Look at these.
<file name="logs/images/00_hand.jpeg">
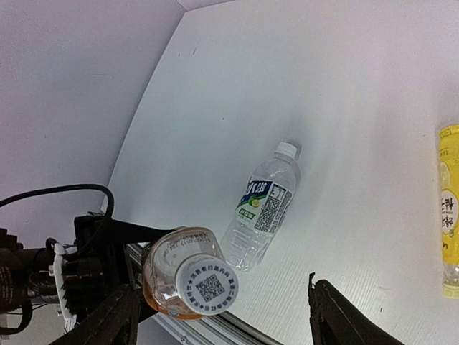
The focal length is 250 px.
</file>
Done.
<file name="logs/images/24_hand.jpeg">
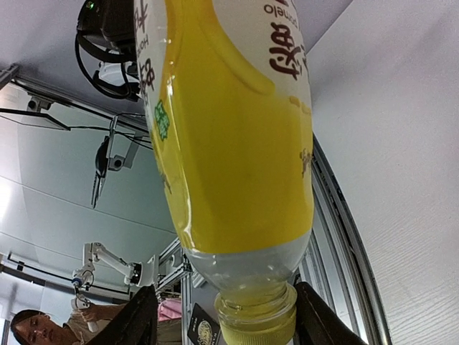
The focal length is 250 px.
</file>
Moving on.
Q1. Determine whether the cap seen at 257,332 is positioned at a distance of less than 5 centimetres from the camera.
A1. no

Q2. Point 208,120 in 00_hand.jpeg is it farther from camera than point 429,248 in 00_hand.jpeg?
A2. yes

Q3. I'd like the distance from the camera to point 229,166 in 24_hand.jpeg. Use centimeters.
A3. 6.3 centimetres

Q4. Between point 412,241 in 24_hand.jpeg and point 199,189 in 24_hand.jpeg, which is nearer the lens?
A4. point 199,189 in 24_hand.jpeg

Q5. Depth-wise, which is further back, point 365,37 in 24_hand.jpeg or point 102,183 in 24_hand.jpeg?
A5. point 102,183 in 24_hand.jpeg

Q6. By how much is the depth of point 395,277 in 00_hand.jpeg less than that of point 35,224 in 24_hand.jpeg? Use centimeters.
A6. 149.3 centimetres

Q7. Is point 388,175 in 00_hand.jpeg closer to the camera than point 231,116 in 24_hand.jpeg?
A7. no

